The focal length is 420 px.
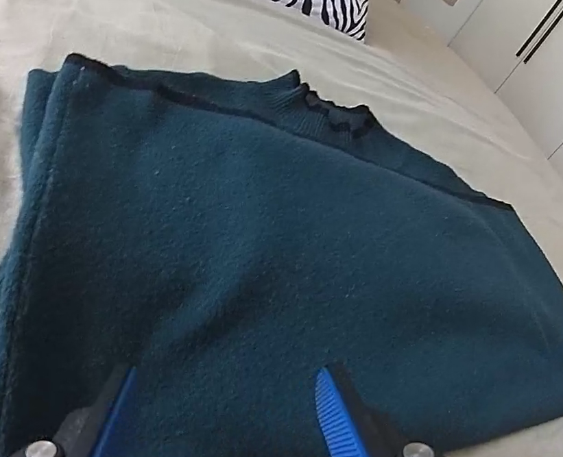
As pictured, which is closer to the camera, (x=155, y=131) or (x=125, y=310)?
(x=125, y=310)

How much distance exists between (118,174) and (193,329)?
0.088 m

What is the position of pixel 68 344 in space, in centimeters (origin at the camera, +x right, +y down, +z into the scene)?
(-7.4, 4.0, 12.9)

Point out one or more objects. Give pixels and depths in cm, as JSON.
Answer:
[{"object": "dark teal fleece garment", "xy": [265, 260], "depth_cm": 20.7}]

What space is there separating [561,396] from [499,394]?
0.105 metres

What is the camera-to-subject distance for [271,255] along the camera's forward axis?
21.2cm

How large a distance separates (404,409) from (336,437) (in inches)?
4.38

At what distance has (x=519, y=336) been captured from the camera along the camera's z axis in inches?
11.41

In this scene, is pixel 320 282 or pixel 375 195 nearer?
pixel 320 282

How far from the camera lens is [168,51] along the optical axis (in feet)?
1.027

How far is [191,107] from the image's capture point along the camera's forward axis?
27.4 centimetres

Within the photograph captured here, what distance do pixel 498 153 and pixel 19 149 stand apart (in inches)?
27.34

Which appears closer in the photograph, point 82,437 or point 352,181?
point 82,437

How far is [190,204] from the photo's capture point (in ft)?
0.679

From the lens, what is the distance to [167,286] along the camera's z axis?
169 millimetres

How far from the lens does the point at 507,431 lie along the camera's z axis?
220 millimetres

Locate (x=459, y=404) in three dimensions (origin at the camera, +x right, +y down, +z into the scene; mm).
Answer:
(104, 97, 210)

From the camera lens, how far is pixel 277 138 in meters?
0.282
